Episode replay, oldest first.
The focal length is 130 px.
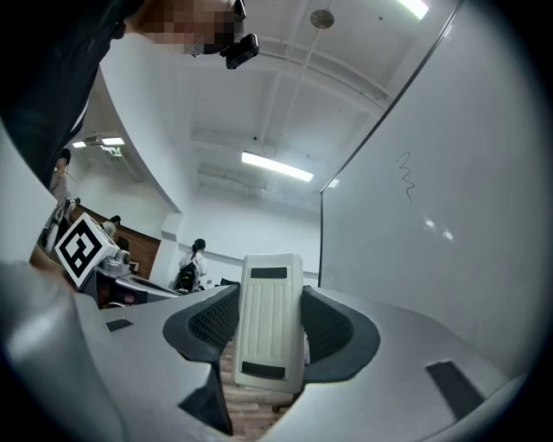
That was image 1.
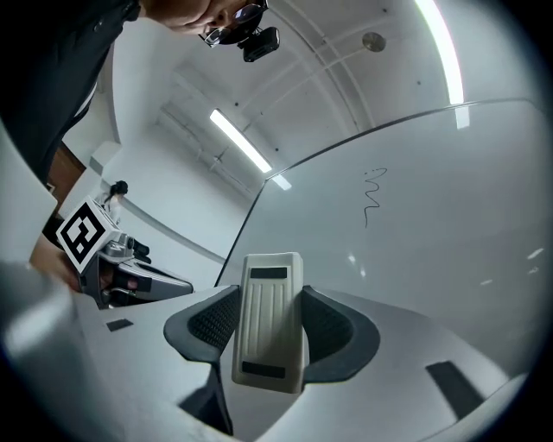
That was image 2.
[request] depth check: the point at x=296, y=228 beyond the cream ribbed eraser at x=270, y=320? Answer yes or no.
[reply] yes
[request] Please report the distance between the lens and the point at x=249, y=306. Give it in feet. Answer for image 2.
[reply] about 0.3 feet
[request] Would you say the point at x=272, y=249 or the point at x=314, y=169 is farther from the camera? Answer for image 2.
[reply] the point at x=314, y=169
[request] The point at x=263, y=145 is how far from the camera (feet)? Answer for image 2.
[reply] about 7.2 feet
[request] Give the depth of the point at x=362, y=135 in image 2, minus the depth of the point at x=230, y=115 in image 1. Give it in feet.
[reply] -4.8 feet
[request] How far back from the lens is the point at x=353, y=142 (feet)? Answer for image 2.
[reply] about 1.1 feet
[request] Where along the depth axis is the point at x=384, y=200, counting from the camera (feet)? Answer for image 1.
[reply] about 1.0 feet
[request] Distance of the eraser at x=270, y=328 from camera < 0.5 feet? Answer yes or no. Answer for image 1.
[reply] yes
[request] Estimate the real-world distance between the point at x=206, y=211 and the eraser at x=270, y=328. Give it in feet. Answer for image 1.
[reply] about 10.4 feet
